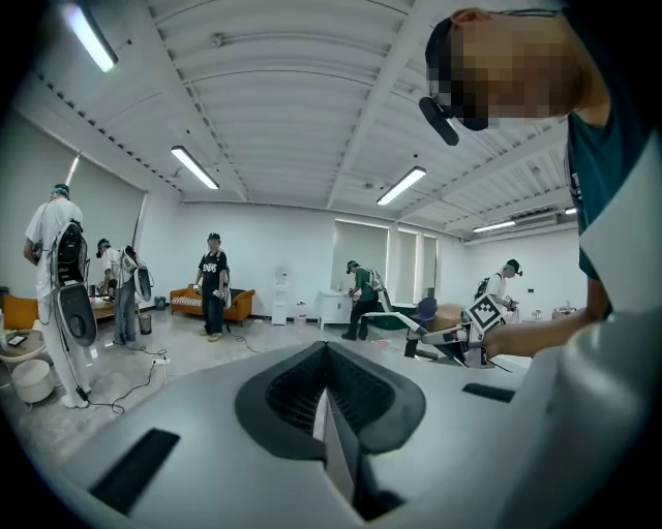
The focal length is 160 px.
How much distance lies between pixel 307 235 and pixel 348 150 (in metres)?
2.131

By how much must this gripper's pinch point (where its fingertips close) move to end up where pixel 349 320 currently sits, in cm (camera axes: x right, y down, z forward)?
(40.9, 112.9, 305.9)

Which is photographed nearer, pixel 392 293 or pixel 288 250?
pixel 288 250

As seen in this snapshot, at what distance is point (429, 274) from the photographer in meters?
4.310

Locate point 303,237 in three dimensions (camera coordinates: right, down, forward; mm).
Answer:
(-592, -642, 3535)

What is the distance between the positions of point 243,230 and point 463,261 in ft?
22.599

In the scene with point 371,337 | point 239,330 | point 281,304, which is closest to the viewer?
point 239,330

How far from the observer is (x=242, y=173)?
7.766 feet

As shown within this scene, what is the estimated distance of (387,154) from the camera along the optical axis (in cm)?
180.3

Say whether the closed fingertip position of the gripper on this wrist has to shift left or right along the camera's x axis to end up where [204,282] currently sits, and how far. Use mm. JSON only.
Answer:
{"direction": "left", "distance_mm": 1894}

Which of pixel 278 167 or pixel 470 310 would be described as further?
pixel 278 167

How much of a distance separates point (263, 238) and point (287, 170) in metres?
1.594

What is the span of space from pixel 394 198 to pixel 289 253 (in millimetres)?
2627

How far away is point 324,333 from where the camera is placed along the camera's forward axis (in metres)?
2.879

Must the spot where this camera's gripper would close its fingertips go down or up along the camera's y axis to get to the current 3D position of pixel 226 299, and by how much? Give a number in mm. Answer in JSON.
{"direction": "down", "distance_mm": 493}

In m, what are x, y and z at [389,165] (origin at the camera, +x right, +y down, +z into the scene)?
(0.904, -1.496, 2.037)

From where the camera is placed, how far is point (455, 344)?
11.34 inches

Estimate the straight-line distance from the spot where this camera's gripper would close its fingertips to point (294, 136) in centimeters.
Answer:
228.8

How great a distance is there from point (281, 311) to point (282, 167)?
8.924 feet

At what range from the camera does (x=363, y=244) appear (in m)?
3.899

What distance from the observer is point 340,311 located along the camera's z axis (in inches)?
123.80

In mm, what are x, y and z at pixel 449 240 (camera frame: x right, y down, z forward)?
(4009, -827, 4439)

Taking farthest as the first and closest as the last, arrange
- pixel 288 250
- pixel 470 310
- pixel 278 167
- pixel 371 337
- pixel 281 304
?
pixel 288 250 > pixel 281 304 > pixel 371 337 > pixel 278 167 > pixel 470 310

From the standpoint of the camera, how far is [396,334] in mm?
2959

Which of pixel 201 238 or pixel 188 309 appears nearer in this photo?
pixel 188 309

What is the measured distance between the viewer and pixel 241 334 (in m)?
2.351

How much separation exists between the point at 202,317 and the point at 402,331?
4.330 meters
